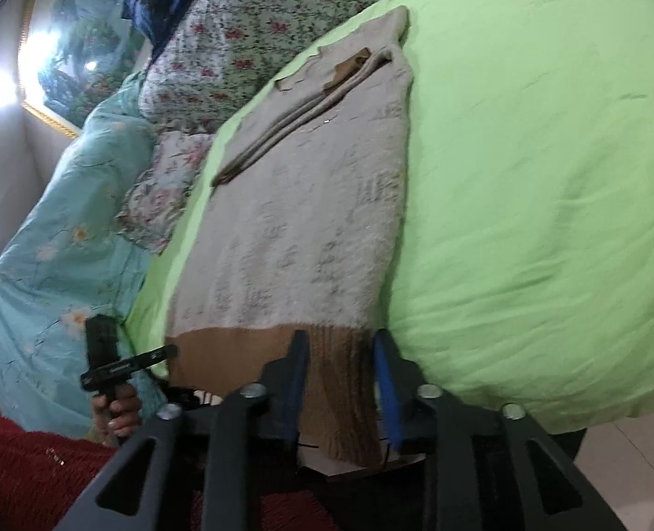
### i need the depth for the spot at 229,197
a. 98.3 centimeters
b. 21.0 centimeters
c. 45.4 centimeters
c

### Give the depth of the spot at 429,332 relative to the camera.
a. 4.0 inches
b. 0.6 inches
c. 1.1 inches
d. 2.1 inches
a

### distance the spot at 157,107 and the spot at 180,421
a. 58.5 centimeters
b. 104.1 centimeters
b

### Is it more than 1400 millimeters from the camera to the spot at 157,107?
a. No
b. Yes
a

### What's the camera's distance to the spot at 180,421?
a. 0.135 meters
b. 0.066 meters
b

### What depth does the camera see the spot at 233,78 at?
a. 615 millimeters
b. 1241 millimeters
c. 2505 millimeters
a

